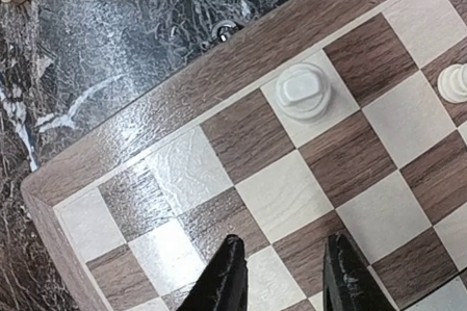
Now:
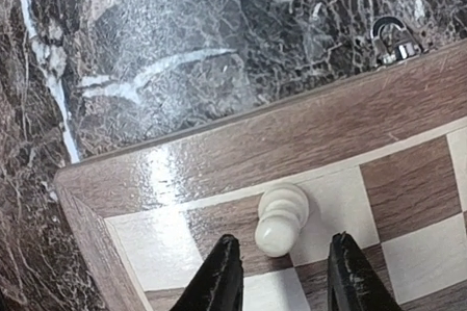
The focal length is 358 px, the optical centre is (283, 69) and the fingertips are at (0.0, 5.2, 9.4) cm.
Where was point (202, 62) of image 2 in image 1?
[107, 88]
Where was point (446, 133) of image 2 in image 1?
[259, 86]
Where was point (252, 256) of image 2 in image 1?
[147, 212]
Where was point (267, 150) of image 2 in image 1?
[138, 127]
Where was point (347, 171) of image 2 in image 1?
[192, 130]
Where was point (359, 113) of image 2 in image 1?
[189, 87]
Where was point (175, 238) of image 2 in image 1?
[96, 210]
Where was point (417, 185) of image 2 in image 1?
[248, 132]
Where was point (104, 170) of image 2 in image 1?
[48, 169]
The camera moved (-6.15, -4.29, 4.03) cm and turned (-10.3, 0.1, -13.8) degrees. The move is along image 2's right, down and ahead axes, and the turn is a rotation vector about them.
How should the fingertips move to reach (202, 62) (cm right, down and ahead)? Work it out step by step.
In image 1: (107, 88)
Lens distortion: too large to triangulate
Depth ≈ 13.8 cm
Right of the camera = (x - centre x) × depth / focal length = (202 - 283) × 13.8 / 358 = -3.1 cm
Down from the camera = (y - centre y) × depth / focal length = (62 - 69) × 13.8 / 358 = -0.3 cm
From the fingertips = (right, down, depth) - fingertips = (-3.1, -0.3, 13.8) - (0.0, 5.2, 9.4) = (-3.1, -5.5, 4.4) cm
Between the fingers? no
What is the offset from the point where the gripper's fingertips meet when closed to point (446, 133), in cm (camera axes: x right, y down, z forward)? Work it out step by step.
In image 1: (259, 86)
Lens distortion: too large to triangulate
Depth ≈ 10.7 cm
Right of the camera ≈ 5.3 cm
Down from the camera ≈ 2.1 cm
From the fingertips = (right, down, depth) - fingertips = (5.3, 2.1, 10.7) - (0.0, 5.2, 9.4) = (5.3, -3.1, 1.3) cm
Between the fingers? no
